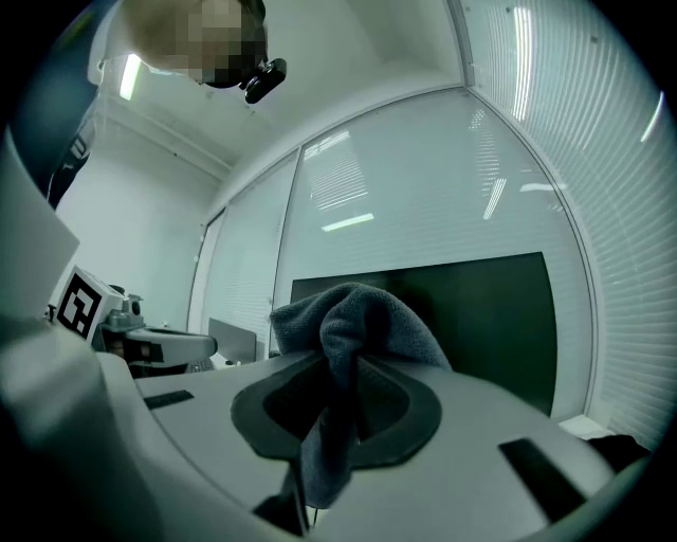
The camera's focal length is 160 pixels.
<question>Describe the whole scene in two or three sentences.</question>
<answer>A light-coloured gripper with dark jaws holds a soft blue-grey cloth in the foreground. Behind it are a large dark screen, tall glass panels and slatted blinds, with a black-and-white square marker on some equipment at the left. Part of a person with a pixelated face appears at the top, with something black worn on the head.</answer>
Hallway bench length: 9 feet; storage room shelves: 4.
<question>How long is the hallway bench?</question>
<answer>9 feet</answer>
<question>depth of the spot at 262,133 relative to the monitor near 475,312, how much more
(Unit: m)</question>
<answer>1.721 m</answer>
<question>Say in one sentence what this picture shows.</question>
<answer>A fisheye view from a gripper shows its dark jaws holding a blue-grey cloth in a pale room with glass panels and a large dark screen.</answer>
<question>Taking 0.2 m as the threshold, is the cloth near 360,319 beyond it from the camera?</question>
<answer>No</answer>
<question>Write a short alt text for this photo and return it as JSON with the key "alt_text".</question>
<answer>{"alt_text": "Fisheye view of a gripper holding a fuzzy blue-grey cloth in a bright room with glass panels and blinds"}</answer>
